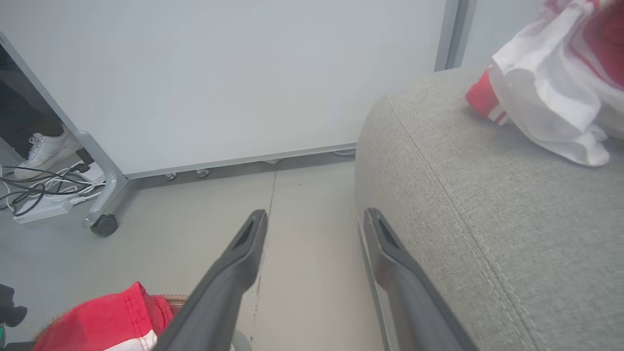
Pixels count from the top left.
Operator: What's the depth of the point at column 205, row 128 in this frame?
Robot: Roughly 26 inches
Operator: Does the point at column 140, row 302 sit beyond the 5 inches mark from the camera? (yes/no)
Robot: Yes
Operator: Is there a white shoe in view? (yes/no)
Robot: Yes
